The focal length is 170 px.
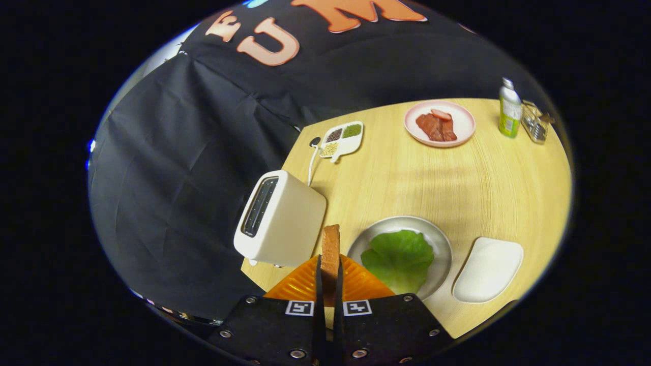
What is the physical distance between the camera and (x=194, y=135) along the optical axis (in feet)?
2.27

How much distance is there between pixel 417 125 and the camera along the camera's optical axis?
386 mm

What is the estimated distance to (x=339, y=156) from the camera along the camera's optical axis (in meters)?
0.52

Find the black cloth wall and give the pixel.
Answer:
(178, 178)

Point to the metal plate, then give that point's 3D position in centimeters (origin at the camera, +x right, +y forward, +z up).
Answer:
(437,244), at (18.5, 22.9, -10.8)

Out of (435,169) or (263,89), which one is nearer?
(435,169)

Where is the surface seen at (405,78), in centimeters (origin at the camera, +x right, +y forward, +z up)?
(27.8, 43.1, 47.2)

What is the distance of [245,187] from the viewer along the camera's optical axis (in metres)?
0.96

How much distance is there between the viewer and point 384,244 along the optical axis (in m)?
0.28

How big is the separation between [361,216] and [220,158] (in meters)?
0.92

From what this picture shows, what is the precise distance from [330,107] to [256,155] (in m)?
0.59

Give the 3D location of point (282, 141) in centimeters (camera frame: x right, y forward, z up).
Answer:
(-32.3, 105.6, 37.3)

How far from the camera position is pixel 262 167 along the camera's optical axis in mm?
1051

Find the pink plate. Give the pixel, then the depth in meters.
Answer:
(463, 122), 0.294 meters

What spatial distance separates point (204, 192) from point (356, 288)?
1.00m

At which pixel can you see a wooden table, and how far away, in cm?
[458, 178], 26.9 cm

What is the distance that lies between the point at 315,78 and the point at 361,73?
0.23 metres

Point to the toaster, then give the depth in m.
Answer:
(280, 223), 0.305 m

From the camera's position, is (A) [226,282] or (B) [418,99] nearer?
(B) [418,99]

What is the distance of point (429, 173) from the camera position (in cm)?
31.7

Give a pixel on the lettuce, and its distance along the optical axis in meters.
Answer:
(400, 256), 0.248 meters

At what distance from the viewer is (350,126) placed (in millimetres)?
552

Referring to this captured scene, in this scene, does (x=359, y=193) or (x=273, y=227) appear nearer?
(x=273, y=227)
